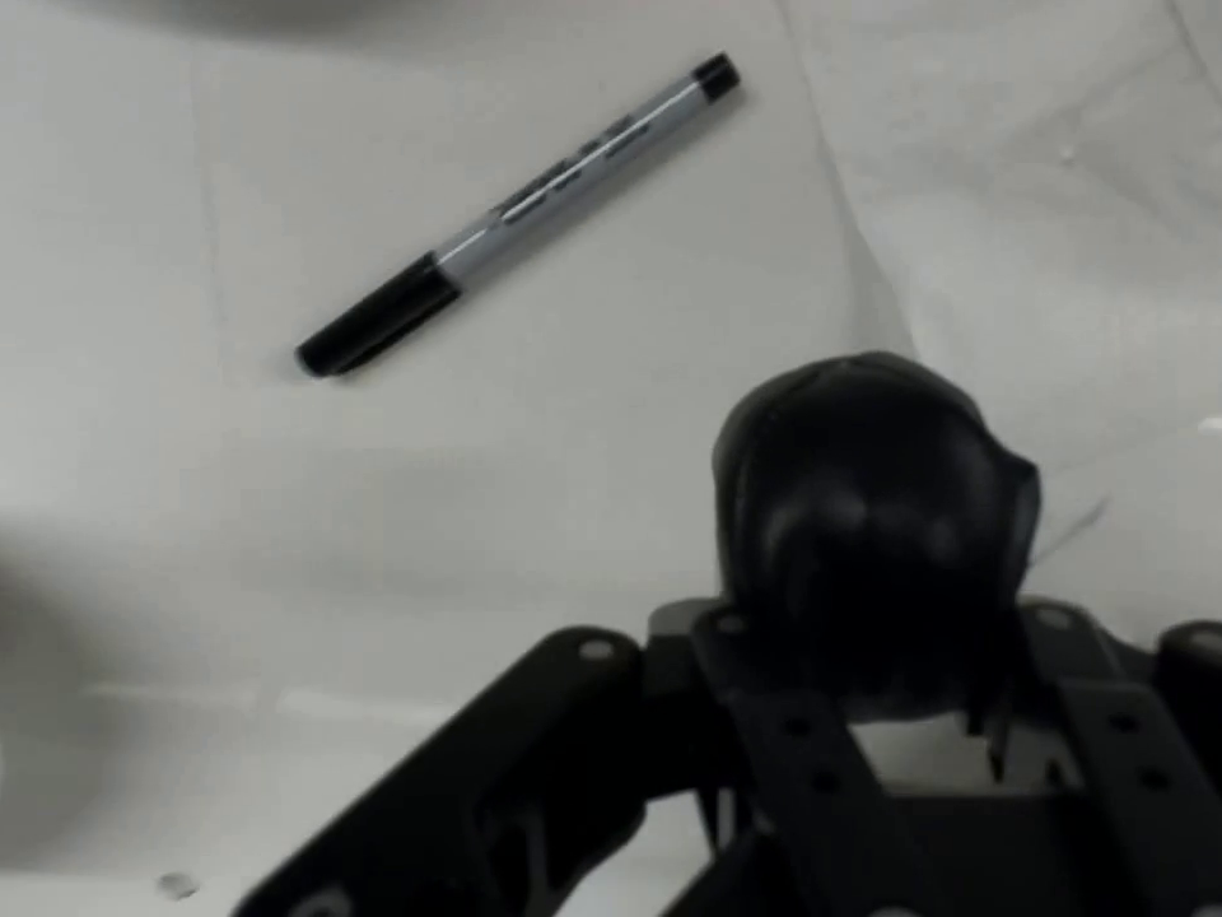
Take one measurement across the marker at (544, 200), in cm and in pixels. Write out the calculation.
True span ≈ 13.9 cm
Opposite edges: (309, 372), (732, 64)
Apparent span = √((732 − 309)² + (372 − 64)²) = 523 px
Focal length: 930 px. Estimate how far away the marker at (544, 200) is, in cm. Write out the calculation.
Distance = focal length × true span / apparent span = 930 × 13.9 / 523 = 24.7 cm
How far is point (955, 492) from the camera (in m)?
0.130
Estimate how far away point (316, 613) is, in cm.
30.6
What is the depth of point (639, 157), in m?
0.241
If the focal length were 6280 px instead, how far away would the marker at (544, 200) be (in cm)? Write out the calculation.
Distance = focal length × true span / apparent span = 6280 × 13.9 / 523 = 166.9 cm
